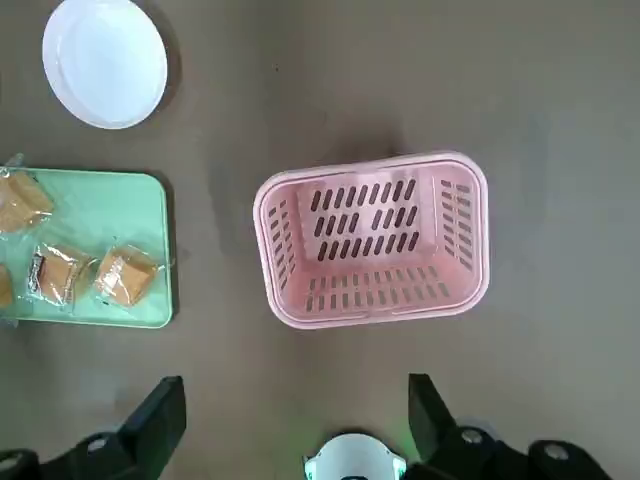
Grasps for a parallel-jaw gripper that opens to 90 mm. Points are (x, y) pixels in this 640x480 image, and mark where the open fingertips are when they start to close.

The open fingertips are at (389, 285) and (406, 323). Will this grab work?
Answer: Yes

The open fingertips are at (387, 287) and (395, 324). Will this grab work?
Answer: Yes

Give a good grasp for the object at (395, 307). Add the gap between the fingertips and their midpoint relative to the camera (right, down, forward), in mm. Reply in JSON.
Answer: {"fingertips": [[382, 176], [383, 151]], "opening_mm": 31, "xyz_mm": [76, -96, 476]}

